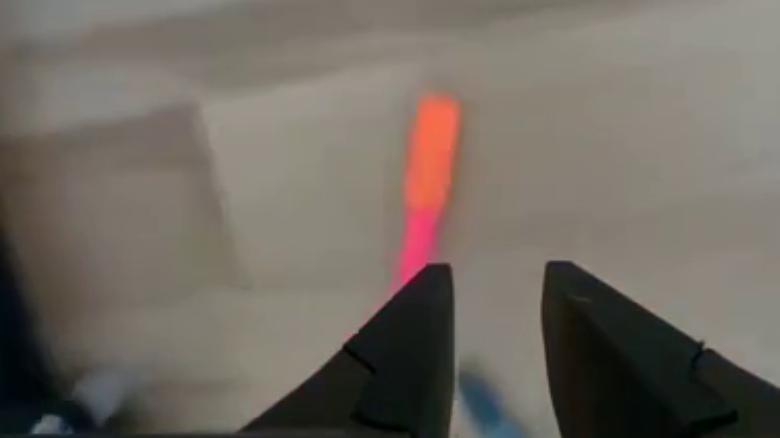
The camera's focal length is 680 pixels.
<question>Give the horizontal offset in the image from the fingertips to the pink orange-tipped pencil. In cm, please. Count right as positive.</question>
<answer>-1.0</answer>
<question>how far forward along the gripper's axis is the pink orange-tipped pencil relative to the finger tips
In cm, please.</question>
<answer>5.6</answer>
